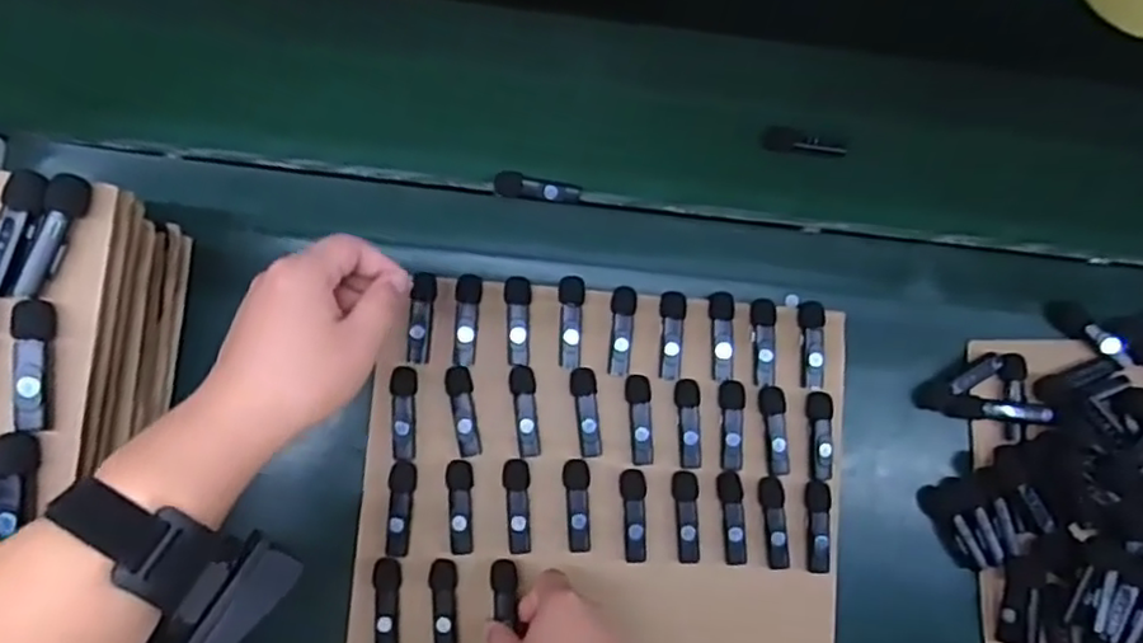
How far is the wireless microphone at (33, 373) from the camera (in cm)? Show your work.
Edges: (33, 298), (33, 432)
Physical span parallel to the image plane ≈ 6.8 cm
Span in pixels = 432 - 298 = 134 px
Focal length ≈ 790 px
Depth = focal length * physical span / span in pixels = 790 * 6.8 / 134 = 40.1 cm
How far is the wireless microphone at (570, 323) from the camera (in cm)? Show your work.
Edges: (571, 276), (571, 370)
Physical span parallel to the image plane ≈ 6.9 cm
Span in pixels = 370 - 276 = 94 px
Depth = focal length * physical span / span in pixels = 790 * 6.9 / 94 = 58.0 cm
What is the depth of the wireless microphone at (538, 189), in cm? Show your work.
Edges: (492, 182), (582, 192)
Physical span parallel to the image plane ≈ 6.9 cm
Span in pixels = sqrt((582 - 492)^2 + (192 - 182)^2) = 91 px
Depth = focal length * physical span / span in pixels = 790 * 6.9 / 91 = 59.9 cm
